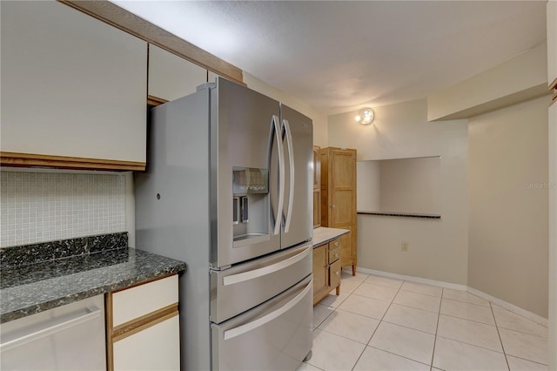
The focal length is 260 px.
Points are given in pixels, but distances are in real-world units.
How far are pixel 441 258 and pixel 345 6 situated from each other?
3.12 m

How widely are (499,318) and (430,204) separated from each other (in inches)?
54.2

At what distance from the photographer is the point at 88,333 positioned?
1038 mm

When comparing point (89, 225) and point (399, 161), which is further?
point (399, 161)

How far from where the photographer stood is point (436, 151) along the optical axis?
334cm

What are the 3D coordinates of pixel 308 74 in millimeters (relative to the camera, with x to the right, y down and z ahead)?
(309, -1140, 2674)

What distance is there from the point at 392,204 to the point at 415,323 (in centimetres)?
165

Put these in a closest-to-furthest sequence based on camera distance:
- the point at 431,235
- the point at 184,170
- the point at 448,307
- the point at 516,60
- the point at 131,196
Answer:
the point at 184,170, the point at 131,196, the point at 516,60, the point at 448,307, the point at 431,235

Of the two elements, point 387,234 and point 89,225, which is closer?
point 89,225

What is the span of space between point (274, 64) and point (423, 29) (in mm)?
1227

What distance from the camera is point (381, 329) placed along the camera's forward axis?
91.1 inches

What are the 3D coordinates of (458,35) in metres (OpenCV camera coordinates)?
(1.37, -1.14, 1.98)

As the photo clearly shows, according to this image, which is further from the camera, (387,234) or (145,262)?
(387,234)

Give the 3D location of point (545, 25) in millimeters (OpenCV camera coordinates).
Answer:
(1925, -1153, 1878)

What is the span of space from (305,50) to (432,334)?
265 centimetres

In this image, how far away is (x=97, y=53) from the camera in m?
1.28

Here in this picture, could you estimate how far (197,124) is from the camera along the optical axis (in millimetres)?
1304

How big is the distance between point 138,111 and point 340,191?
107 inches

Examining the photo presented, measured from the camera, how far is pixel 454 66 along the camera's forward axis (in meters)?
2.52

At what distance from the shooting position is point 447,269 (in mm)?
3281

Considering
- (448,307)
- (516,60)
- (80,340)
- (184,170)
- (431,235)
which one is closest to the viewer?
(80,340)

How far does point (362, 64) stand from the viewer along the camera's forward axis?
8.06 feet

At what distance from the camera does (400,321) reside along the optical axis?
2.45m
